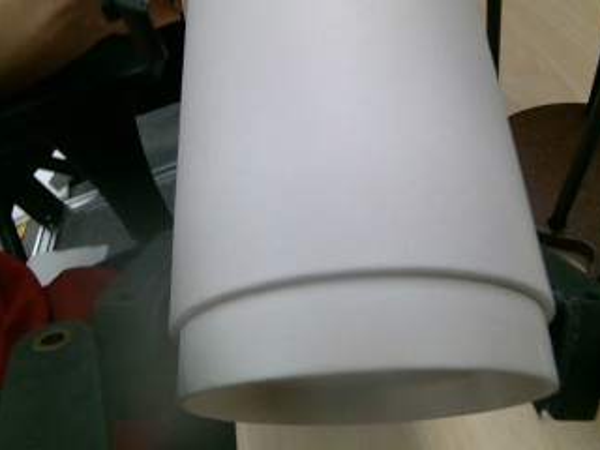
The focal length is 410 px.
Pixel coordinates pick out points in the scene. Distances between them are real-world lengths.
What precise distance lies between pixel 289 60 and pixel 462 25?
3.5cm

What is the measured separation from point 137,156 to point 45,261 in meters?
0.848

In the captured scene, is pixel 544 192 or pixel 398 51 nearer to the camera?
pixel 398 51

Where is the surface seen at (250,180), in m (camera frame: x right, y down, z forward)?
(-0.007, -0.007, 0.060)

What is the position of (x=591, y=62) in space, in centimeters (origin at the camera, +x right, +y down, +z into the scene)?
(20.9, -11.6, 28.8)

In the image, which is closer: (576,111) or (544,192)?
(544,192)

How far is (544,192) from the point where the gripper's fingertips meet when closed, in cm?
17.0

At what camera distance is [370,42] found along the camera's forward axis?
65 mm

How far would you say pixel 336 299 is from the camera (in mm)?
51

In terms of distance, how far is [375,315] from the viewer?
0.165 feet

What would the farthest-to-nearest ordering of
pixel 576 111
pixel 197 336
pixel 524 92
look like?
pixel 524 92, pixel 576 111, pixel 197 336

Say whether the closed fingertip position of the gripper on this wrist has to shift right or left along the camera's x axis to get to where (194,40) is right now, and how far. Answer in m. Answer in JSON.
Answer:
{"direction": "left", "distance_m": 0.031}

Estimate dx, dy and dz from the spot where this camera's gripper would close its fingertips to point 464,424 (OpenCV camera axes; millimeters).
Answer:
(63, 82, 67)

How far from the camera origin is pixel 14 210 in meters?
1.542

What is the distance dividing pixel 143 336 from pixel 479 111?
0.220 ft

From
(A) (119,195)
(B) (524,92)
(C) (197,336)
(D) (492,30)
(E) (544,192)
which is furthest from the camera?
(A) (119,195)

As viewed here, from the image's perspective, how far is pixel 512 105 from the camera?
0.284 m

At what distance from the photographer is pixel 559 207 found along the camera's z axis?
198 mm

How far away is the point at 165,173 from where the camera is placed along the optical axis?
4.644 ft

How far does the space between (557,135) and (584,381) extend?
0.220 m

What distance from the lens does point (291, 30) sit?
6.6 cm

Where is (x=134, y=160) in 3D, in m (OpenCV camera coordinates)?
(-0.197, -0.077, 0.485)

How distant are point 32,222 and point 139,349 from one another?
1843 millimetres

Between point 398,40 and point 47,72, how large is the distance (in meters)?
0.416

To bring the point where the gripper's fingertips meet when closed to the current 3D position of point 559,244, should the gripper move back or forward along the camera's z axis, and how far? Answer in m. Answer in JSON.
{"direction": "forward", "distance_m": 0.098}

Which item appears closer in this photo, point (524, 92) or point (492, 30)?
point (492, 30)

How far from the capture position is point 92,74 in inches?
15.29
